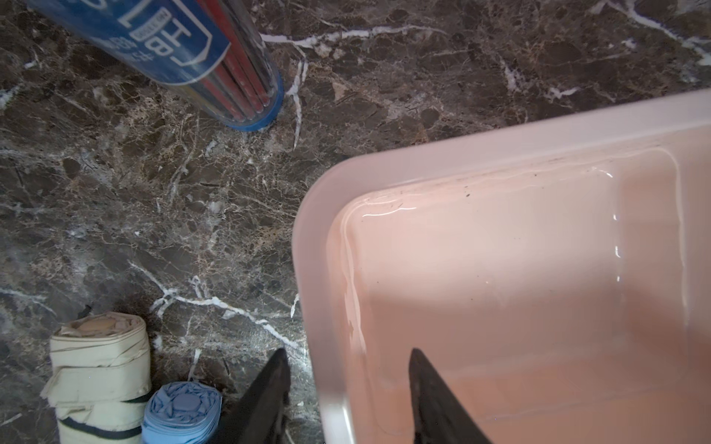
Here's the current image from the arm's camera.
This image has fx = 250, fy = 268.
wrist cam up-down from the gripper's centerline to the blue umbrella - down by 14.4 cm
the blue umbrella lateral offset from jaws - left by 13.9 cm
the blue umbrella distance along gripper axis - 5.3 cm
